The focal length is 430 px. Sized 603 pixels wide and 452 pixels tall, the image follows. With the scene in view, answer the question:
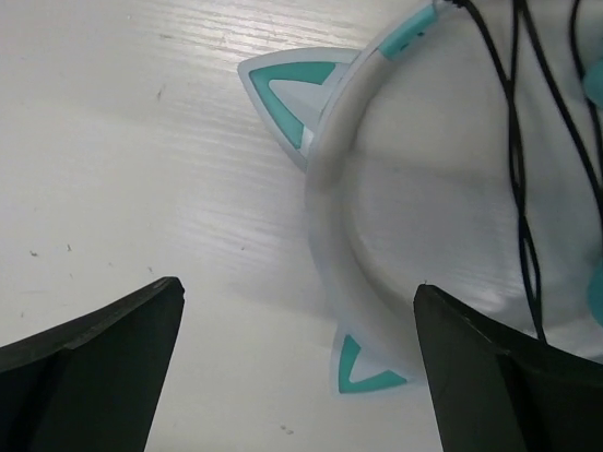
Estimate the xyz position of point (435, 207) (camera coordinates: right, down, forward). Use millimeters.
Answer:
(63, -8, 202)

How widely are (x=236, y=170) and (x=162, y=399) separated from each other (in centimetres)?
16.5

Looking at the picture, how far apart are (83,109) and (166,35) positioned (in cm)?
6.0

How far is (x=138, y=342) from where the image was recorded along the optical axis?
11.8cm

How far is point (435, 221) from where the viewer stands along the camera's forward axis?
8.05 inches

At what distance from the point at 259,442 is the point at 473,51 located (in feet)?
0.840

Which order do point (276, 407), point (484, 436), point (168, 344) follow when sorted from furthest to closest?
point (276, 407)
point (168, 344)
point (484, 436)

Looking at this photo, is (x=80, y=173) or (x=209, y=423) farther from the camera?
(x=209, y=423)

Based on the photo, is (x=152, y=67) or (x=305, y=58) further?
(x=152, y=67)

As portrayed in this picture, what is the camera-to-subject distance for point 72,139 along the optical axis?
228 mm

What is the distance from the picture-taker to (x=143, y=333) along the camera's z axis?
122mm

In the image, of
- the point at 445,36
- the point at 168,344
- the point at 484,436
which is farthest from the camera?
the point at 445,36

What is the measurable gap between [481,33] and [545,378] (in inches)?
6.01

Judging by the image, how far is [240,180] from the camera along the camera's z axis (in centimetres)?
21.7

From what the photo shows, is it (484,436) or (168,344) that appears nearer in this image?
(484,436)

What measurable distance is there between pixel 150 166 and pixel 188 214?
0.031 metres

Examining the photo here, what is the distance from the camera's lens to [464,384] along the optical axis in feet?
0.337

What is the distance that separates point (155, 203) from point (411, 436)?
0.200 metres

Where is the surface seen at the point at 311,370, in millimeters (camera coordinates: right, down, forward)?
(6, 85, 248)

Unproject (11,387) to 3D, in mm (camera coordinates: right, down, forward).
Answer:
(-48, 27, 71)

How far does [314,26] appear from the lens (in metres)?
0.187

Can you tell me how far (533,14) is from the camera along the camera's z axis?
0.169 m

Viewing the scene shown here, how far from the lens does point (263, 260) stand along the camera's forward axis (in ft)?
0.754
